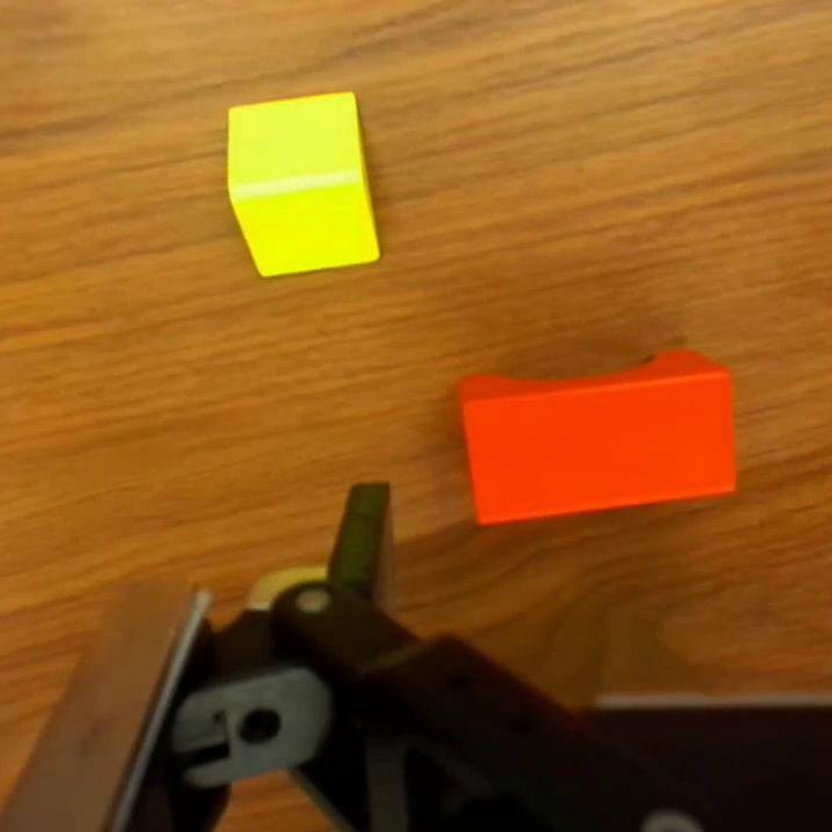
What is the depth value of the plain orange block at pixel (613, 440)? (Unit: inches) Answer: Approx. 7.5 in
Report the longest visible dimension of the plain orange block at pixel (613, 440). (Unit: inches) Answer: Approx. 2.3 in
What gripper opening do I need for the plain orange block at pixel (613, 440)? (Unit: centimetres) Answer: Approx. 3.0 cm
